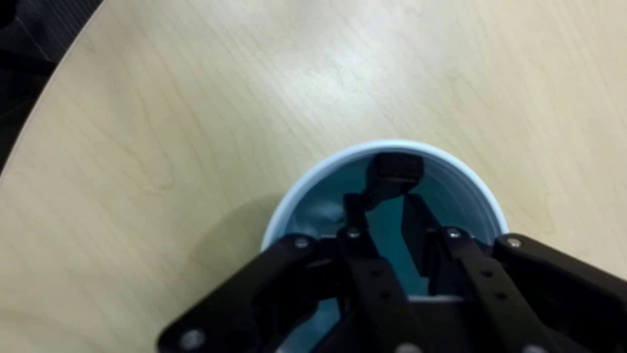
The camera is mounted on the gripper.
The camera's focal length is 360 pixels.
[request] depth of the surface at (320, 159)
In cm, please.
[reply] 24.8 cm
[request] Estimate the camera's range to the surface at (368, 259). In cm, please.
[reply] 10.5 cm
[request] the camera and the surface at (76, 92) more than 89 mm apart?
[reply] Yes
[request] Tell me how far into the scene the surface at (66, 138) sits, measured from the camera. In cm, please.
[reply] 21.2 cm
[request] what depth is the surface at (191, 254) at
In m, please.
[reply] 0.231 m
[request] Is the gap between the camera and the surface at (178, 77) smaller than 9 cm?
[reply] No
